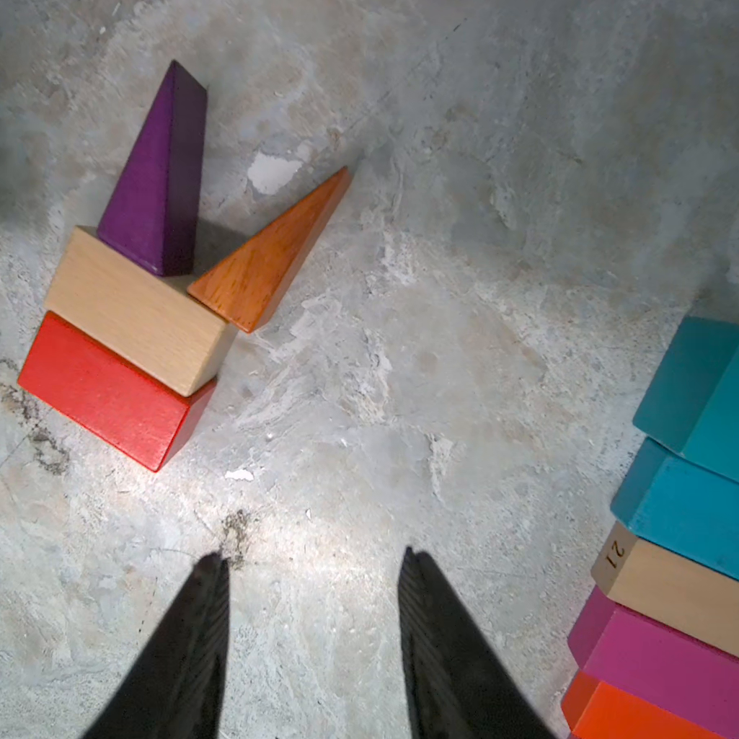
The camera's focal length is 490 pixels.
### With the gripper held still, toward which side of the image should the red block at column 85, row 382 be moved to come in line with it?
right

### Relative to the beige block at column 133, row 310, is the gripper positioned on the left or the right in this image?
right

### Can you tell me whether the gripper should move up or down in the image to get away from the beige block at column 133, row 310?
down

